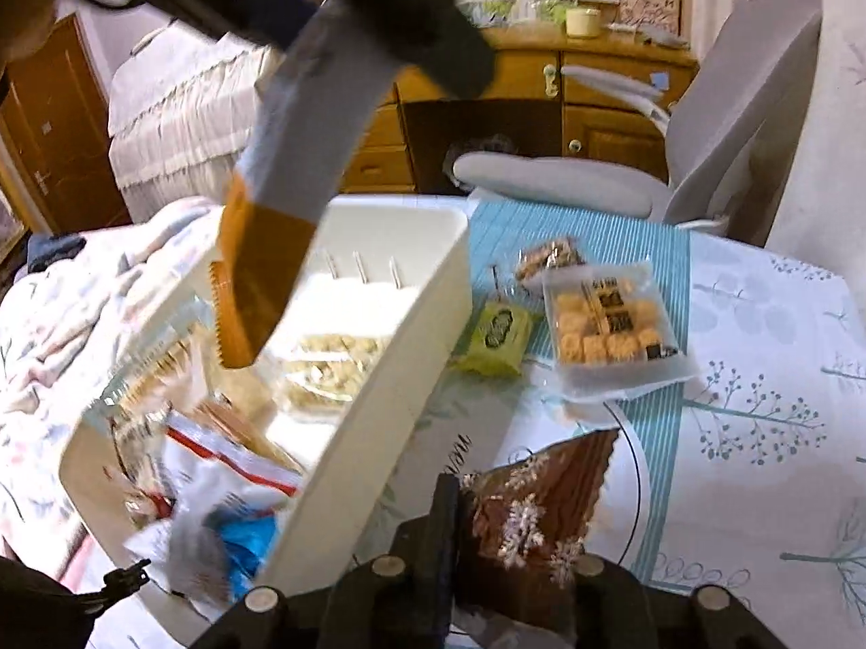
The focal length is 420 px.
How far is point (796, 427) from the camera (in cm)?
24.6
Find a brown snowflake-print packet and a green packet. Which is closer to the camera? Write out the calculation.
Brown snowflake-print packet: pixel (522, 533), depth ≈ 8.6 cm
Green packet: pixel (503, 327), depth ≈ 30.5 cm
Depths: 8.6 < 30.5
Closer: brown snowflake-print packet
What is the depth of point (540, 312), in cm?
32.8
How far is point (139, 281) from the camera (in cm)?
67.6
